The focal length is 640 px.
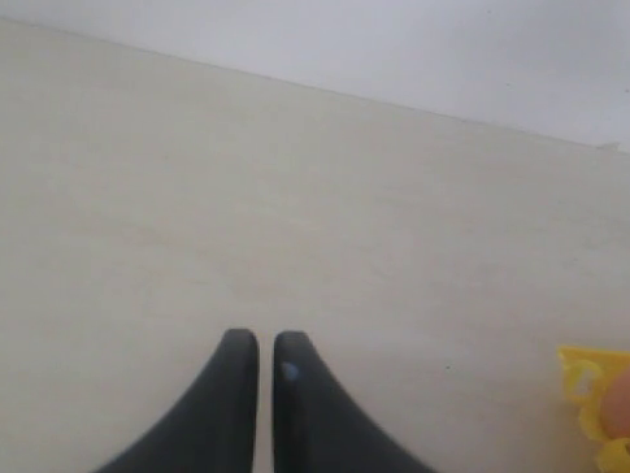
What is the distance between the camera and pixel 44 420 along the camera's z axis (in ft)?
0.96

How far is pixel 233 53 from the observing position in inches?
23.34

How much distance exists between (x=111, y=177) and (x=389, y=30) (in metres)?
0.28

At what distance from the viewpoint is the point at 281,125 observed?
0.57m

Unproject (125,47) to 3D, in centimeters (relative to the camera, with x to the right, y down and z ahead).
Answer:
(-18.9, -18.9, 62.8)

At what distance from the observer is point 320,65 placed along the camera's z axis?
60.0 centimetres

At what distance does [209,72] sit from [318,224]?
246 millimetres

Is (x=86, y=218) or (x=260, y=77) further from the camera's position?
(x=260, y=77)

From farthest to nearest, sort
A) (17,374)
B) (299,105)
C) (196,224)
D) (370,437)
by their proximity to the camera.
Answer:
(299,105)
(196,224)
(17,374)
(370,437)

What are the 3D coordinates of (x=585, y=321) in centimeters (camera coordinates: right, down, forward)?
(18.0, 5.7, 44.4)

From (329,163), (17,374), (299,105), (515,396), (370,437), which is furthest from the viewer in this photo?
(299,105)

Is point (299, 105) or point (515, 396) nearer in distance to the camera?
point (515, 396)

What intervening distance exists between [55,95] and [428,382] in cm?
38.1

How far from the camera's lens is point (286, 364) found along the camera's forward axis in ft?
0.33

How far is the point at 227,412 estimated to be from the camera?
0.08 m

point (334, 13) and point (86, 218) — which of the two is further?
point (334, 13)

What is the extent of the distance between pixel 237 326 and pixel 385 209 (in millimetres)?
185

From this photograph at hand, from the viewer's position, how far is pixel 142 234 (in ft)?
1.36

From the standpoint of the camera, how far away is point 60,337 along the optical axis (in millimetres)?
335

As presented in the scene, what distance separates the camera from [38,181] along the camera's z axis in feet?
1.43

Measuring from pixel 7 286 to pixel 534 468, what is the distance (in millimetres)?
300

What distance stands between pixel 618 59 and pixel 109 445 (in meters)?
0.54

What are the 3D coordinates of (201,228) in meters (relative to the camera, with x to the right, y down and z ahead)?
(-0.077, -0.006, 0.433)
